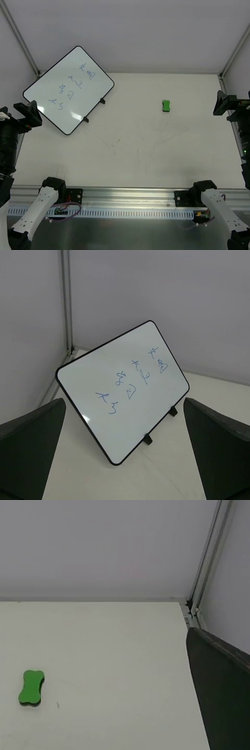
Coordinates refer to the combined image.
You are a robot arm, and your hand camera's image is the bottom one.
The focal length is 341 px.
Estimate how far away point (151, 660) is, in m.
0.74
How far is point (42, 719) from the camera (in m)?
0.62
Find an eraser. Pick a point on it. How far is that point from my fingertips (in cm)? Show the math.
Where the fingertips would meet: pixel (87, 637), depth ≈ 14.9 cm
Eraser: pixel (32, 688), depth ≈ 65.5 cm
Forward = object depth − fingertip depth = 65.5 − 14.9 = 50.6 cm
Right of the fingertips ≈ -11.1 cm
Down from the fingertips ≈ 15.9 cm
Distance = √(forward² + right² + down²) = √(50.6² + (-11.1)² + 15.9²) = 54.2 cm
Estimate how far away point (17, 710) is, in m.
0.63
